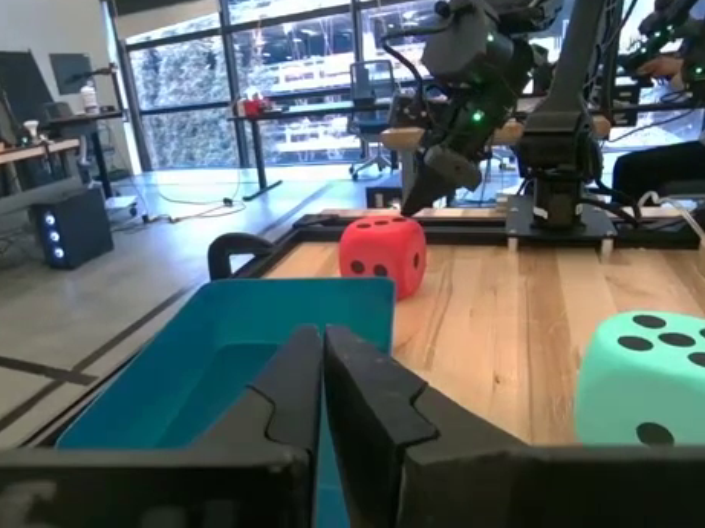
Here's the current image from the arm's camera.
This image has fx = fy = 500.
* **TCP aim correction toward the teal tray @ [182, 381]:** left by 3.7 in / down by 7.5 in
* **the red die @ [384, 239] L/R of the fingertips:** right
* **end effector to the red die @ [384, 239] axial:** 16.4 in
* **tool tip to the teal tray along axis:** 10.6 in
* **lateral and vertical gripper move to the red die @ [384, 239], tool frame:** right by 4.0 in / down by 4.3 in
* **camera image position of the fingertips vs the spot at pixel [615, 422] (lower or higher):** higher
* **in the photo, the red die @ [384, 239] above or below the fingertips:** above
